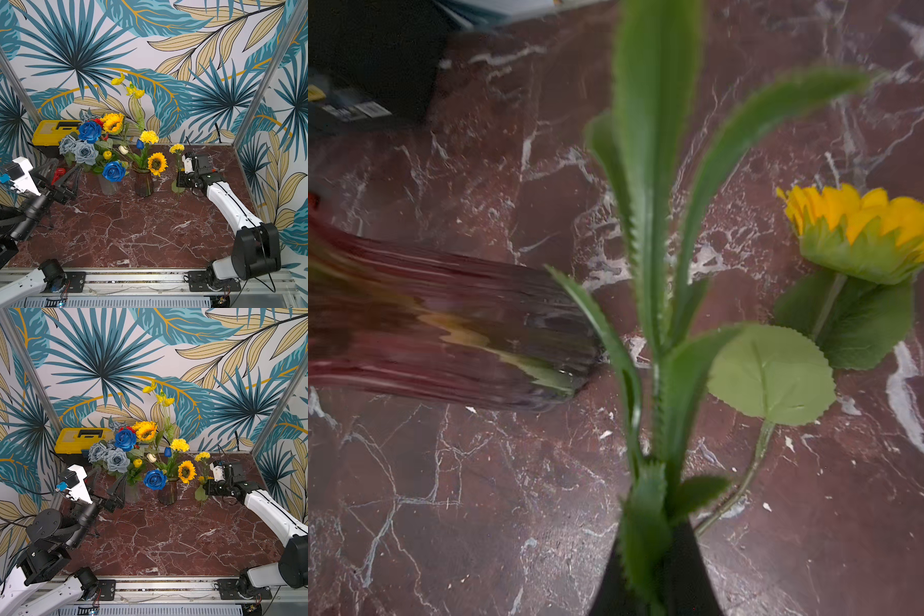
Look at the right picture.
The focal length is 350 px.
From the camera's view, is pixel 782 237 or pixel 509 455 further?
pixel 509 455

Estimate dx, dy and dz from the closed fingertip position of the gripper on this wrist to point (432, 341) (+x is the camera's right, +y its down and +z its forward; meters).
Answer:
(-0.100, -0.034, 0.088)

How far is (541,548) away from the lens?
286 millimetres

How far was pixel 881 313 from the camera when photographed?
0.19 metres

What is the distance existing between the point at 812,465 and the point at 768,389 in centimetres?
6.2

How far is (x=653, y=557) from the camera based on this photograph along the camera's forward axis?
0.07 meters

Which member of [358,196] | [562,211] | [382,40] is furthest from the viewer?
[358,196]

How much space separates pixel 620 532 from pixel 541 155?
0.35 meters

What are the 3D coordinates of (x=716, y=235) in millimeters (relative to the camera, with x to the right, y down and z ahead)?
(80, -53, 263)

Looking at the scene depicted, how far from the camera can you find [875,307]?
0.19 metres

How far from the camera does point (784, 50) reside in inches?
10.39

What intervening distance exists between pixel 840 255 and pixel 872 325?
0.04 meters

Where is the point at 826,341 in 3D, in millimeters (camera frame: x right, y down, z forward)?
(130, 19, 200)

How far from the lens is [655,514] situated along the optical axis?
0.261 ft

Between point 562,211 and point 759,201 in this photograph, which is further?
point 562,211

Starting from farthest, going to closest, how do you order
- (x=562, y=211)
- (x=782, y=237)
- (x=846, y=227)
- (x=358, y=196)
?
1. (x=358, y=196)
2. (x=562, y=211)
3. (x=782, y=237)
4. (x=846, y=227)

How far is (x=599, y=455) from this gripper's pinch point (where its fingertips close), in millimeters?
192

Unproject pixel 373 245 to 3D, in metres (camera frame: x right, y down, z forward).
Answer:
(-0.107, -0.026, 0.168)

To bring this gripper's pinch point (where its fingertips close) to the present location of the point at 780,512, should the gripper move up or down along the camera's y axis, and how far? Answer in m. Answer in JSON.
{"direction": "down", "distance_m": 0.073}

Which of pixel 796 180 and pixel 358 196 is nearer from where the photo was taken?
pixel 796 180

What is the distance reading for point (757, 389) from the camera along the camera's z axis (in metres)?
0.20

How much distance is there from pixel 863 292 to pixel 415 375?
25.4 cm

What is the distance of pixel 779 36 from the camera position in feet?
0.88

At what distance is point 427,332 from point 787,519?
0.23 metres

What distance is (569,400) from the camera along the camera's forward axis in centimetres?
29.7

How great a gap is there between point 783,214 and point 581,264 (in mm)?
172

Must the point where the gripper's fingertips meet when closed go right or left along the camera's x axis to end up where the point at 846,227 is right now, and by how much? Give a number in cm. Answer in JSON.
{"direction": "right", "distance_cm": 11.3}
